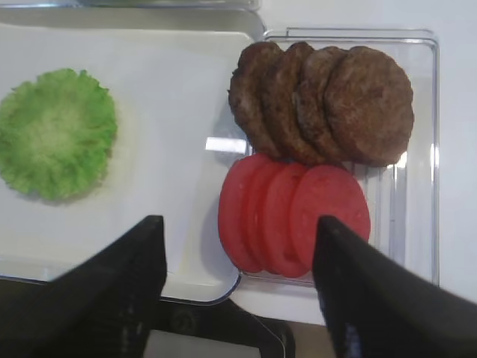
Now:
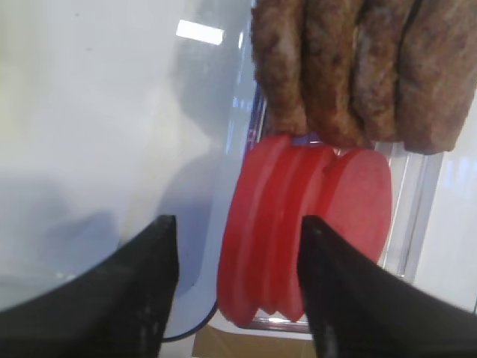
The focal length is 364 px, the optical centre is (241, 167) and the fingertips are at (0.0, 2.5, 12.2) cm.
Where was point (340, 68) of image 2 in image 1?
[282, 113]
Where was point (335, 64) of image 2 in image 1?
[278, 110]
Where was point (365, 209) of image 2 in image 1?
[335, 201]
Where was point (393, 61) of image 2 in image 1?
[316, 106]
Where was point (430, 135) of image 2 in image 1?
[357, 146]
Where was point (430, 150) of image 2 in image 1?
[370, 159]
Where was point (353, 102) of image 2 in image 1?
[302, 132]
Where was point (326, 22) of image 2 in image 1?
[269, 91]
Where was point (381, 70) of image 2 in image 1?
[309, 111]
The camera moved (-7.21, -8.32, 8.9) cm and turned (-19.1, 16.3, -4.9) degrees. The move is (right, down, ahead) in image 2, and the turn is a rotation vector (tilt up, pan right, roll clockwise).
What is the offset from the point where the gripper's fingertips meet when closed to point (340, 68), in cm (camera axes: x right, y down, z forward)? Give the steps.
Same point in image 1: (282, 113)
Lens distortion: small
Corrected for the turn = (282, 113) rotated by (19.1, -16.3, 4.9) degrees = (186, -25)
Disparity in x = 186 − 340 = -154 px
Pixels from centre = 186 − 241 = -55 px
Depth = (focal length × move right − pixels from centre × move ahead) / disparity = (364 × (-7.21) − (-55) × 8.9) / (-154) = (-2624.44 − (-489.5)) / (-154) = -2134.94 / (-154) = 13.9 cm
Right of the camera = (x − centre x) × depth / focal length = (340 − 241) × 13.9 / 364 = 3.8 cm
Down from the camera = (y − centre y) × depth / focal length = (68 − 167) × 13.9 / 364 = -3.8 cm
Offset = (right, down, depth) − fingertips = (3.8, -3.8, 13.9) − (0.0, 2.5, 12.2) = (3.8, -6.3, 1.7) cm
Between the fingers? no
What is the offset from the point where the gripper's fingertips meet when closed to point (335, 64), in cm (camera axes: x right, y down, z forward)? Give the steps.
Same point in image 1: (278, 110)
Lens distortion: small
Corrected for the turn = (278, 110) rotated by (19.1, -16.3, 4.9) degrees = (182, -29)
Disparity in x = 182 − 335 = -153 px
Pixels from centre = 182 − 241 = -59 px
Depth = (focal length × move right − pixels from centre × move ahead) / disparity = (364 × (-7.21) − (-59) × 8.9) / (-153) = (-2624.44 − (-525.1)) / (-153) = -2099.34 / (-153) = 13.7 cm
Right of the camera = (x − centre x) × depth / focal length = (335 − 241) × 13.7 / 364 = 3.5 cm
Down from the camera = (y − centre y) × depth / focal length = (64 − 167) × 13.7 / 364 = -3.9 cm
Offset = (right, down, depth) − fingertips = (3.5, -3.9, 13.7) − (0.0, 2.5, 12.2) = (3.5, -6.4, 1.5) cm
Between the fingers? no
